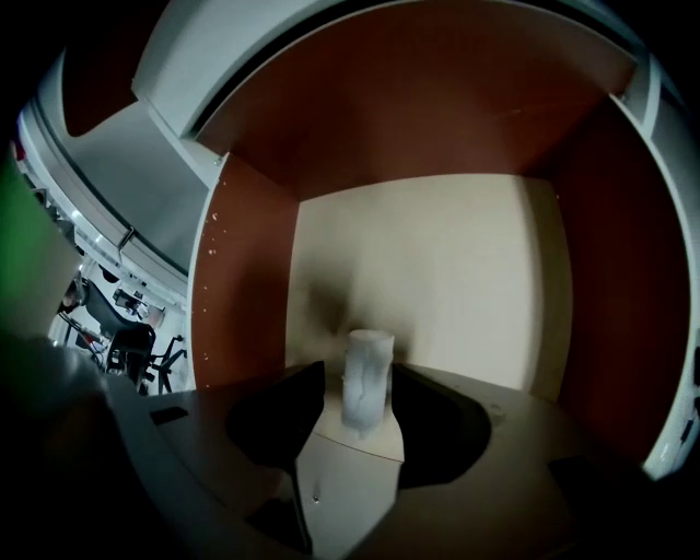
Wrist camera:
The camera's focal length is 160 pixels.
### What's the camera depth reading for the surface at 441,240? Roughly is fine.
approx. 6in

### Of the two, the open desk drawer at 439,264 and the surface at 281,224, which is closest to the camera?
the open desk drawer at 439,264

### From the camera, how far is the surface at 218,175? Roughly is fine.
approx. 4in

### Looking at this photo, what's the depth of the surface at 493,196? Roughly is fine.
approx. 5in

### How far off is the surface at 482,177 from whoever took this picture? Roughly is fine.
approx. 5in

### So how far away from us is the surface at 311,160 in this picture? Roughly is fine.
approx. 5in

